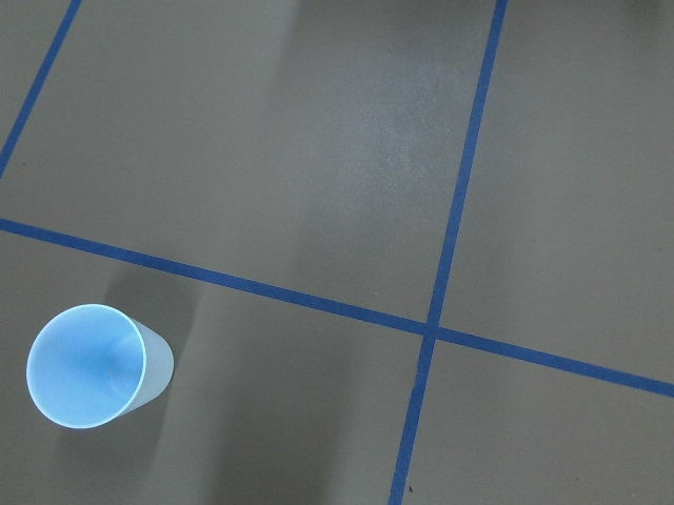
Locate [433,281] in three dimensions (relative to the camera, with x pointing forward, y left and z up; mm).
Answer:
(401, -79, -25)

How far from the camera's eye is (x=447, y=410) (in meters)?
0.378

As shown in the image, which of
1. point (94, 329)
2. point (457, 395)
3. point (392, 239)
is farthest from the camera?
point (392, 239)

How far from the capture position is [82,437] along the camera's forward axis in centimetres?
37.7

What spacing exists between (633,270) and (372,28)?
314 mm

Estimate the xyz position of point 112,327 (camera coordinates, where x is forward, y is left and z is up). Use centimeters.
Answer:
(36.7, 17.0, -5.8)

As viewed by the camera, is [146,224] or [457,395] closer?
[457,395]

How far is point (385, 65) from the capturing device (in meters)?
0.447

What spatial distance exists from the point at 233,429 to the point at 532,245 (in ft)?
0.933

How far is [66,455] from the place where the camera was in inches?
14.76

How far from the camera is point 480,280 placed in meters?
0.400

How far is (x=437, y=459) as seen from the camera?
0.370m

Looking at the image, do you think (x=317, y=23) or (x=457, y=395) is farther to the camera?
(x=317, y=23)

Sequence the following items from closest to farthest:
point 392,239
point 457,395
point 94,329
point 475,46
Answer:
point 94,329 < point 457,395 < point 392,239 < point 475,46

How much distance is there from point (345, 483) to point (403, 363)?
0.100 meters

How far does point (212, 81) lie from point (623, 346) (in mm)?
419

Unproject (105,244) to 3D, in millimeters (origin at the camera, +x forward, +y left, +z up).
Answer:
(413, 197, 5)

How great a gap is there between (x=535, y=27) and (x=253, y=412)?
42.6 centimetres

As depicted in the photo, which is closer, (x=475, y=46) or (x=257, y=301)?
(x=257, y=301)

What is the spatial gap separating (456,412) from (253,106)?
31.4 centimetres

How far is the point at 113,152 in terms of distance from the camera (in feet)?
1.419

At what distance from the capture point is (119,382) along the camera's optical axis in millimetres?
387

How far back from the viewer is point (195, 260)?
40.9cm
